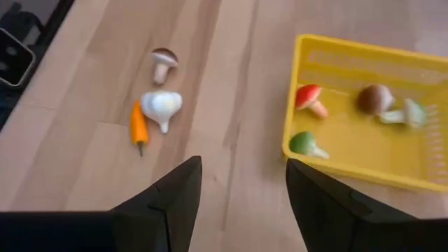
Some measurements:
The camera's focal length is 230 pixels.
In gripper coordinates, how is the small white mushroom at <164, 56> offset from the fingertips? left 7.1 cm, up 4.3 cm, forward 14.0 cm
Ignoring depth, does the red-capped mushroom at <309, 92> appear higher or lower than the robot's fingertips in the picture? higher
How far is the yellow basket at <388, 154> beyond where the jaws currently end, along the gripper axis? approx. 9.4 cm
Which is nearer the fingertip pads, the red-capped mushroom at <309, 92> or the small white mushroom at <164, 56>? the red-capped mushroom
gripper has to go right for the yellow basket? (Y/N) Y
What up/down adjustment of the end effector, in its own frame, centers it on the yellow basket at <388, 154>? down 4.2 cm
